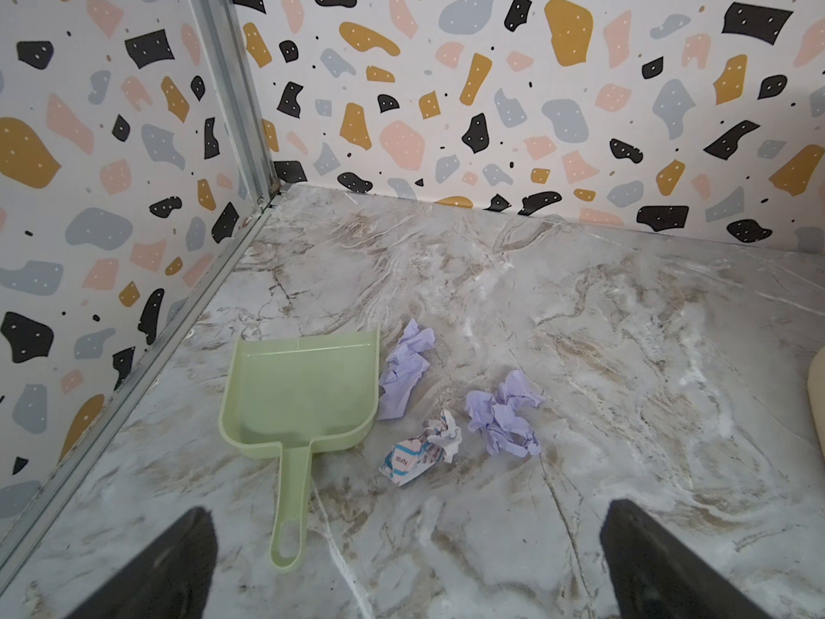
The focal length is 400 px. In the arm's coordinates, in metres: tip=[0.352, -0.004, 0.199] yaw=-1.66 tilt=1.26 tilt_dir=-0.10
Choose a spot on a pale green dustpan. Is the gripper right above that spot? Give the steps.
Pale green dustpan: pixel (298, 398)
Going straight down, the gripper lands: below the picture
Error right in the picture ≈ -0.085 m
Error up in the picture ≈ 0.154 m
Picture right, in the arm's axes = (cos(yaw), sin(yaw)) = (cos(-1.66), sin(-1.66)) = (-0.089, -0.996)
Picture up, in the arm's axes = (-sin(yaw), cos(yaw)) = (0.996, -0.089)
Move = error right × picture right + error up × picture up = -0.085 × (-0.089, -0.996) + 0.154 × (0.996, -0.089) = (0.161, 0.071) m
New position = tip + move = (0.352, -0.004) + (0.161, 0.071) = (0.513, 0.067) m
Distance to move = √(0.161² + 0.071²) = 0.176 m
Lined up (within 0.02 m)? 0.176 ≥ 0.02, so no
